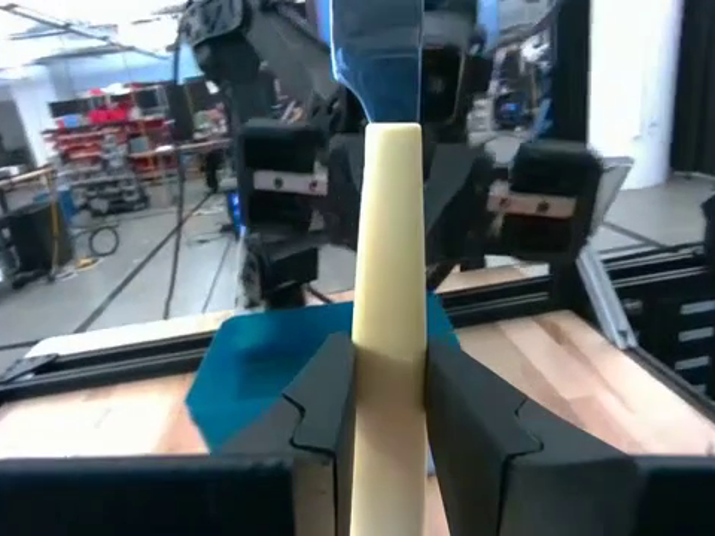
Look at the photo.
- Is the spot at (608, 36) nearer the camera than the spot at (264, 444) is? True or false?
- false
- distance the spot at (592, 383) and the spot at (608, 36)
Roughly is fine.
- 391 cm
- what is distance between the spot at (264, 444) and the spot at (340, 457)
Roughly is fine.
- 1 cm
- depth check: the spot at (535, 508) beyond the spot at (592, 383)? True or false?
- false
- If I'm looking through this camera, how far away is the spot at (15, 227)? Roughly is fine.
- 375 cm
